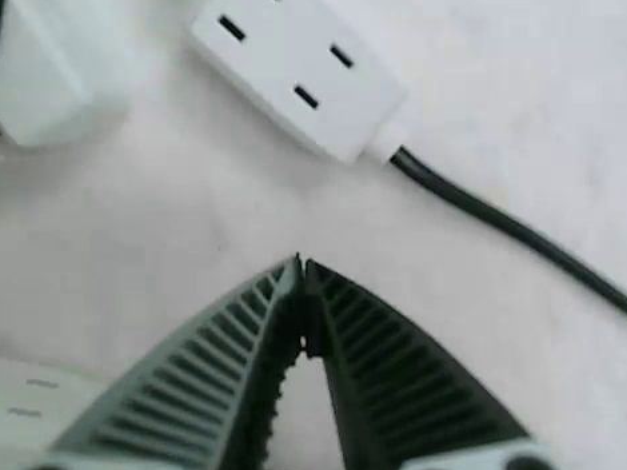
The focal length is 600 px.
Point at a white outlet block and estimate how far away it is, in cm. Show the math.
Location: (299, 60)
Edges: (263, 112), (347, 26)
Size in the image = √((347 − 263)² + (112 − 26)²) = 120 px
Physical size ≈ 2.8 cm
Depth = focal length × physical size / size in the image = 600 × 2.8 / 120 = 14.0 cm
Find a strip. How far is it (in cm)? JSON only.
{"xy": [4, 398], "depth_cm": 13.4}
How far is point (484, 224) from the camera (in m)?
0.164
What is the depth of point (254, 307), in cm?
11.3
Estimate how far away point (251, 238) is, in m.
0.158
